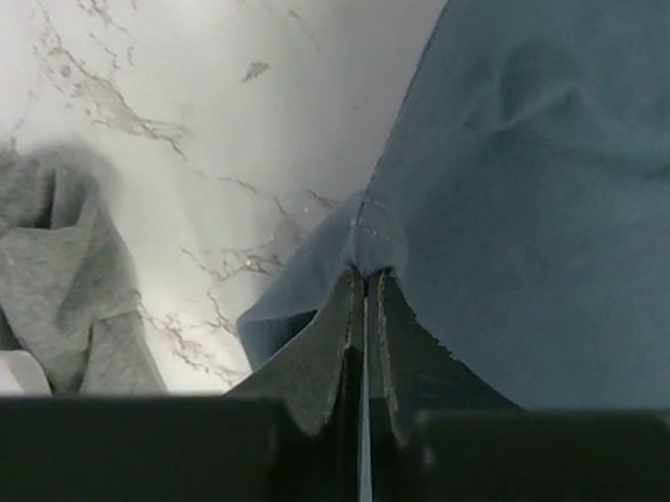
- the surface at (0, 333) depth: 26.3cm
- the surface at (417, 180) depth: 26.2cm
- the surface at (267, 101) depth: 26.0cm
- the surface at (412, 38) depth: 24.8cm
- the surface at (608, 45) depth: 23.9cm
